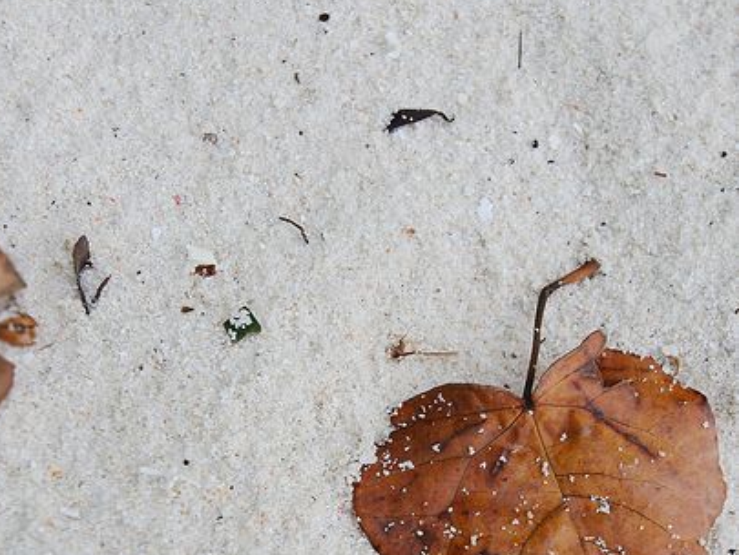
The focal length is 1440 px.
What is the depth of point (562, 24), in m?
0.380
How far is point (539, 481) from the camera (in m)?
0.337
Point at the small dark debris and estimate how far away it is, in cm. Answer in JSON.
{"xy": [81, 271], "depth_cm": 35.0}
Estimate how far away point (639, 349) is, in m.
0.357
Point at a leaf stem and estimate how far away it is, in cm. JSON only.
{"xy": [541, 313], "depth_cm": 34.0}
